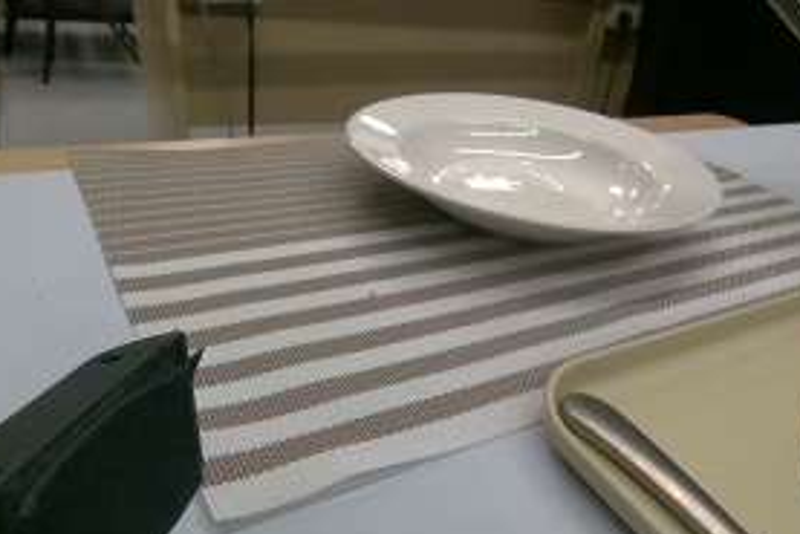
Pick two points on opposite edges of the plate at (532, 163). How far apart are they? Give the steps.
Actual size ~ 19.9 cm
Opposite edges: (351, 139), (721, 200)
Size in the image = sqrt((721 - 351)**2 + (200 - 139)**2) = 375 px
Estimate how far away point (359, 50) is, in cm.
149.8
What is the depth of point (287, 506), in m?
0.18
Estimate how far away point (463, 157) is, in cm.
40.3
